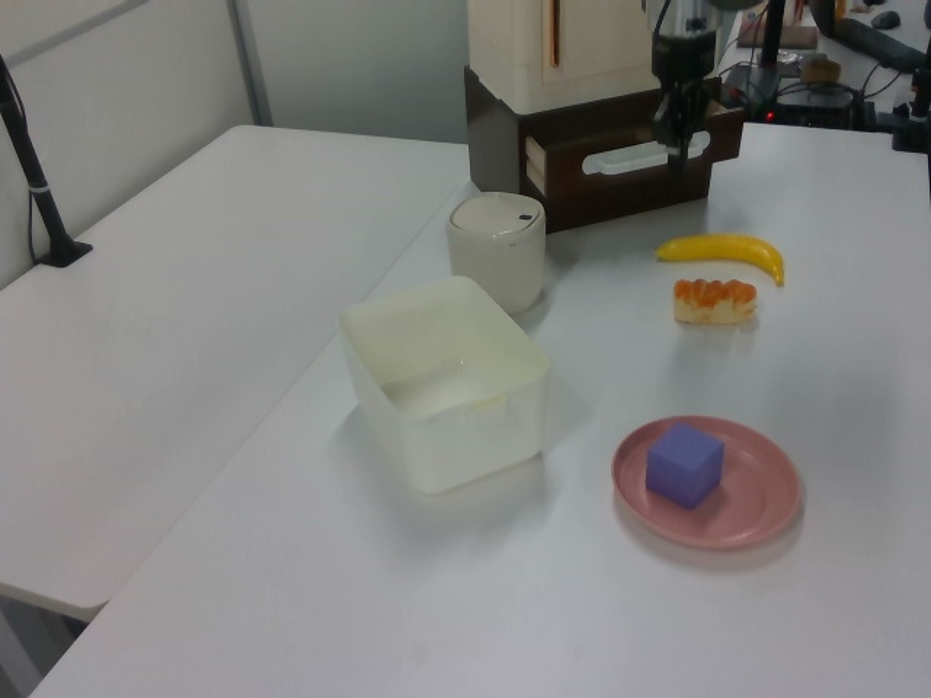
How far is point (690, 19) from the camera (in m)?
1.017
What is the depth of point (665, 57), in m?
1.061
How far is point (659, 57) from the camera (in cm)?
106.7
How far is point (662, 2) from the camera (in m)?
1.020
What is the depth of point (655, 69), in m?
1.083
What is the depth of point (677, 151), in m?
1.142
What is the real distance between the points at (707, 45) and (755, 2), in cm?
14.9
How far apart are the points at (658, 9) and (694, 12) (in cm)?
4.3
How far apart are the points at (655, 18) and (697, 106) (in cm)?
13.5
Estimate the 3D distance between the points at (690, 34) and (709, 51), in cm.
4.2
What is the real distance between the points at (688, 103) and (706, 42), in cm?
7.7
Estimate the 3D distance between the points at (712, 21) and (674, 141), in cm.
15.0
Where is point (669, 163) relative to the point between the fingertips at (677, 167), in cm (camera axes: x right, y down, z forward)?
-1.2, -0.3, -1.2
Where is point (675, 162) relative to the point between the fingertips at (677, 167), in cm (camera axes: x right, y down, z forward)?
-0.6, -0.4, -1.9
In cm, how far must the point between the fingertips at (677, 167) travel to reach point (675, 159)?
2.3
